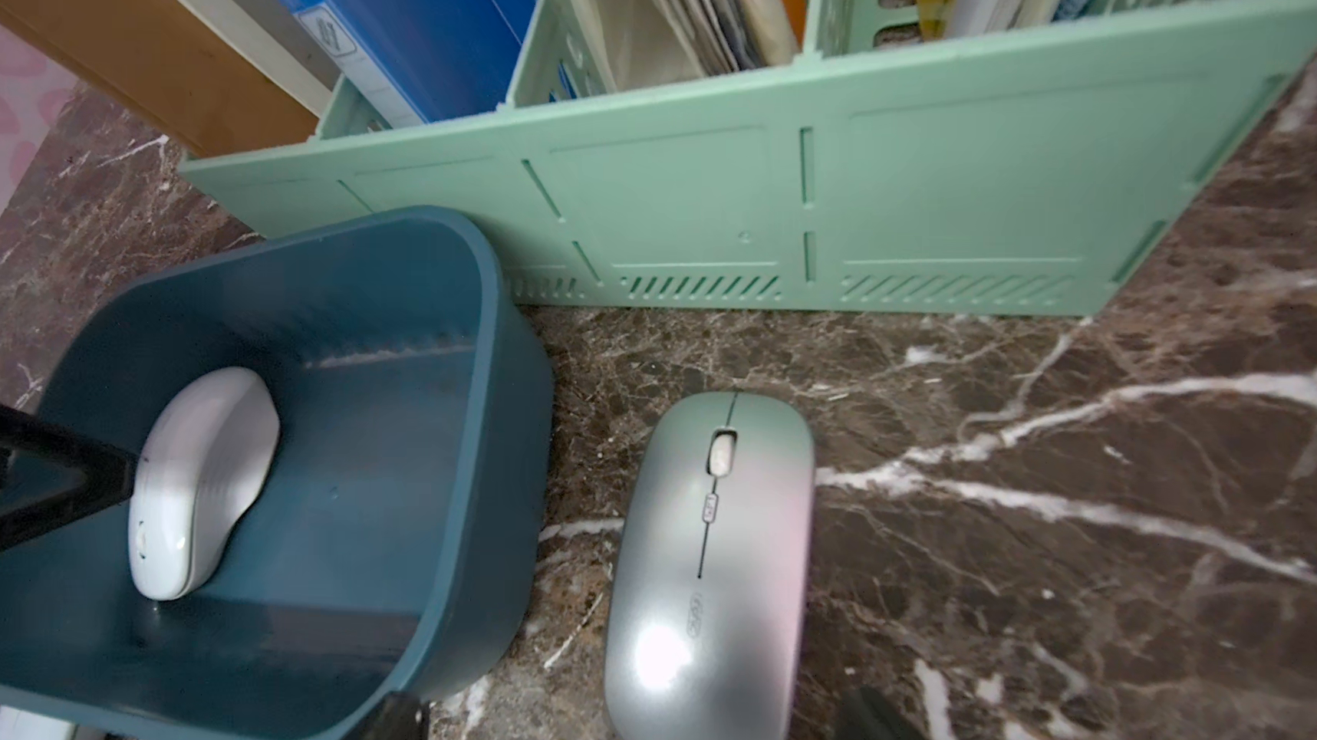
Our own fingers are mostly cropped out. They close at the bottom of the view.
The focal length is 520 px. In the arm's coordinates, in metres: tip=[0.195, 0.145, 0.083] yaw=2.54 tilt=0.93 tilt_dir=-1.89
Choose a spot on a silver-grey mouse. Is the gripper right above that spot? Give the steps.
Silver-grey mouse: at (716, 533)
Where the gripper would land: (694, 706)
Gap right in the picture ~ 0.010 m
Gap up in the picture ~ 0.043 m
Picture right, in the arm's axes = (cos(yaw), sin(yaw)) = (cos(2.54), sin(2.54)) = (-0.824, 0.566)
Picture up, in the arm's axes = (-sin(yaw), cos(yaw)) = (-0.566, -0.824)
Move = gap right * picture right + gap up * picture up = 0.010 * (-0.824, 0.566) + 0.043 * (-0.566, -0.824) = (-0.033, -0.030) m
Goal = tip + move = (0.195, 0.145) + (-0.033, -0.030) = (0.162, 0.115) m
Length of the move = sqrt((-0.033)**2 + (-0.030)**2) = 0.045 m
Lined up (within 0.02 m)? 0.045 >= 0.02, so no
